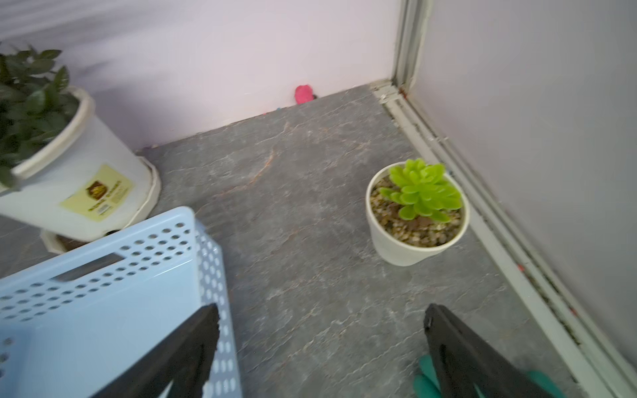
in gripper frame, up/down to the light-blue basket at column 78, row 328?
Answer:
down by 16.5 cm
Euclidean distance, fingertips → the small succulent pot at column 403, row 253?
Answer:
13.5 cm
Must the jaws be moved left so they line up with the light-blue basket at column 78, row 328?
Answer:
yes
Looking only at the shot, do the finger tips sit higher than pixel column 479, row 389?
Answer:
yes
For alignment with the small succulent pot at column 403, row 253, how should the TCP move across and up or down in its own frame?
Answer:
right by 7.7 cm, down by 4.9 cm
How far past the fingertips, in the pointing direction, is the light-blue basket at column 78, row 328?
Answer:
10.7 cm
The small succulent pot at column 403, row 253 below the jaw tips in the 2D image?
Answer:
no
